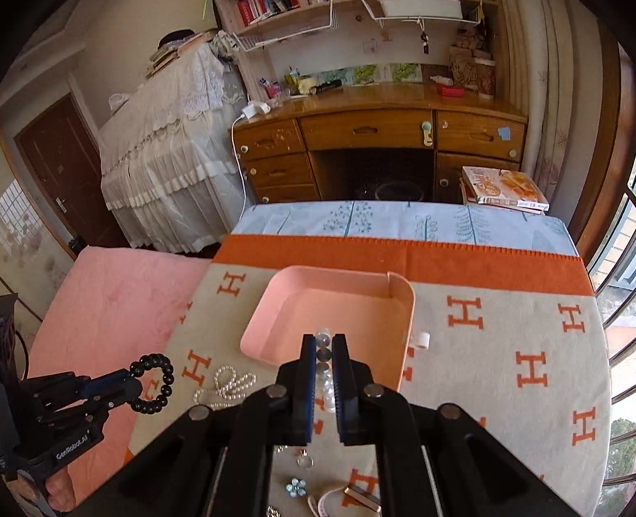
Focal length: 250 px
The point at <325, 156> is how far from the camera?
106.1 cm
The point at <222, 335> is how far from the camera?
33.0 cm
The point at <305, 491> is how far from the camera?
16.6 cm
The point at <200, 421> is how far from the camera?
5.8 cm
The point at <372, 453> is how far from the camera?
18.7 cm
